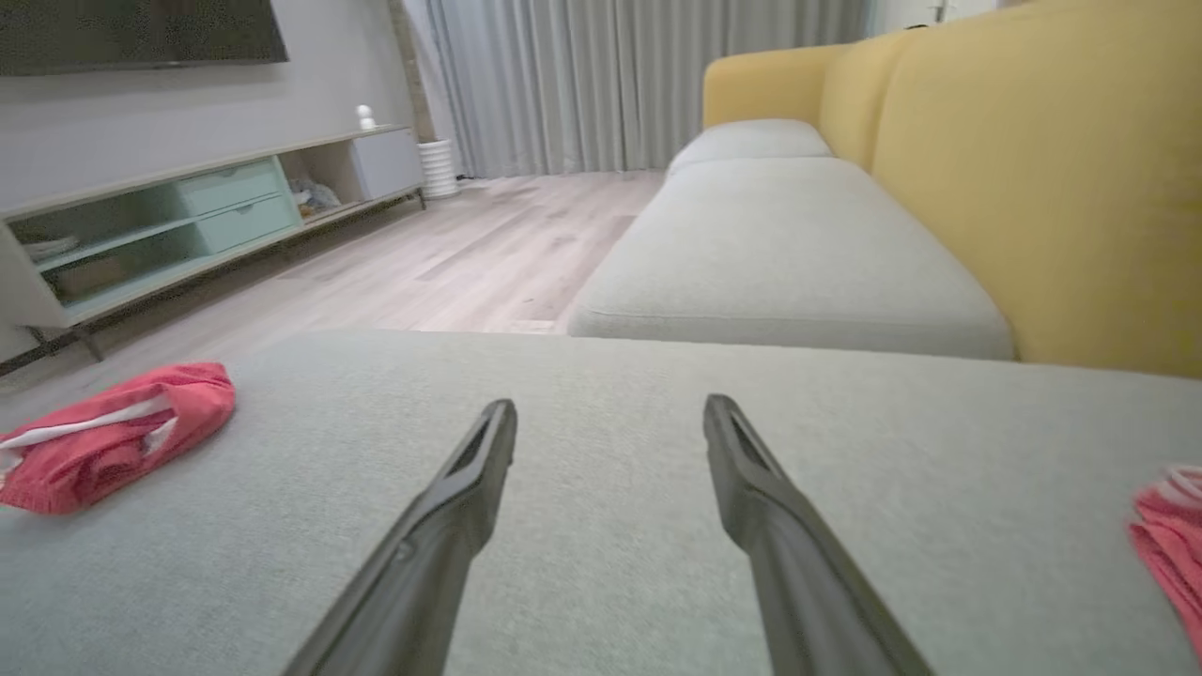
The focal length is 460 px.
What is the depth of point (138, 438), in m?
0.353
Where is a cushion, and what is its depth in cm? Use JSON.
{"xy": [610, 526], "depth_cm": 26.2}
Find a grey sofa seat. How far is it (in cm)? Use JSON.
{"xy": [789, 253], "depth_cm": 65.5}
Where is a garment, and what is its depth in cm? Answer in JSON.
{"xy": [114, 432], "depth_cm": 33.9}
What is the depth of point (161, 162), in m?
1.842
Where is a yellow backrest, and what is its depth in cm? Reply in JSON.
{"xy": [1033, 188], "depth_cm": 54.5}
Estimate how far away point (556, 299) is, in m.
1.532
